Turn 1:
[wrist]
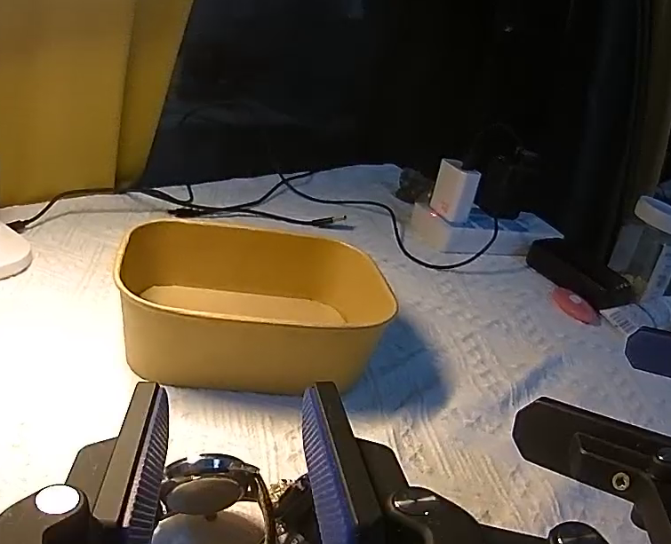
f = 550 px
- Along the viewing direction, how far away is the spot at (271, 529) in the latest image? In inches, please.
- around 8.1 in
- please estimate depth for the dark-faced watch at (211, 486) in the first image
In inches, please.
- around 8.1 in
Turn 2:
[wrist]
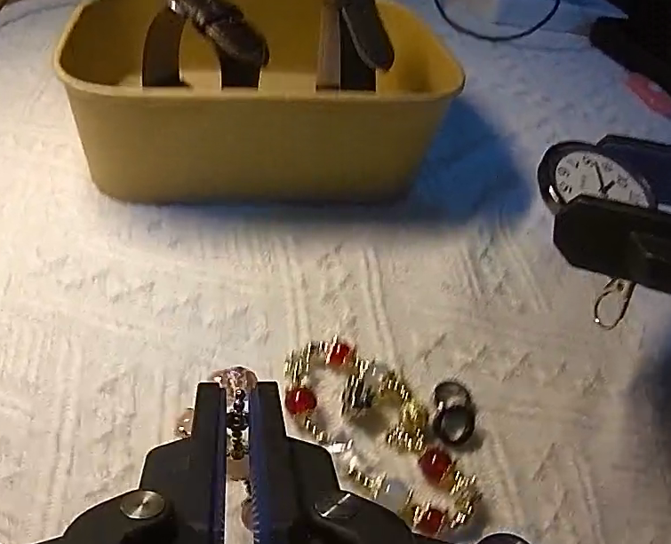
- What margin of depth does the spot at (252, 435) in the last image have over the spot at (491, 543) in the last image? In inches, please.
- around 1.0 in
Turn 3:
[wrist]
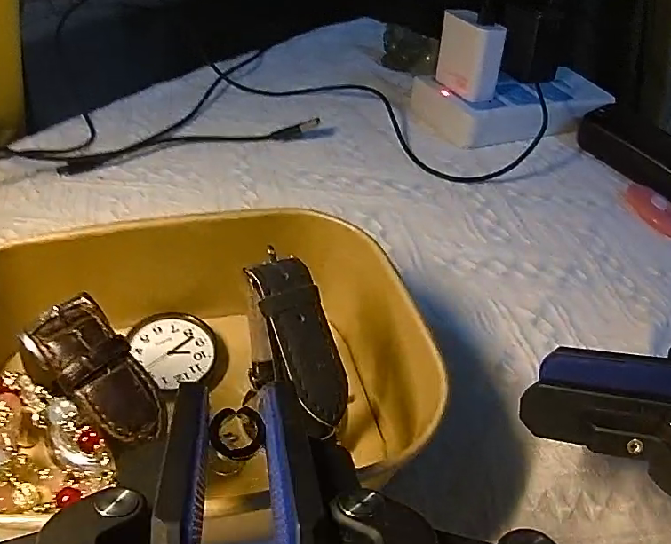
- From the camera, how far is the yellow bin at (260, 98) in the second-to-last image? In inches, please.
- around 6.9 in
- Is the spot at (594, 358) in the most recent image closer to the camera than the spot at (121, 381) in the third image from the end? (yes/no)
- yes
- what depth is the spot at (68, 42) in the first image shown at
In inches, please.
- around 15.2 in
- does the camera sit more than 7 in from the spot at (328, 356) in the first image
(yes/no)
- yes
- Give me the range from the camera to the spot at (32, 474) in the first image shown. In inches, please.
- around 8.3 in
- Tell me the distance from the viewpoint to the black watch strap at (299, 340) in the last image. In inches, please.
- around 5.8 in
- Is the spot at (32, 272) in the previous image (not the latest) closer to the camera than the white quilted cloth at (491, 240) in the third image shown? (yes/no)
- yes
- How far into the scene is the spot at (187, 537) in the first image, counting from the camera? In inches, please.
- around 8.3 in
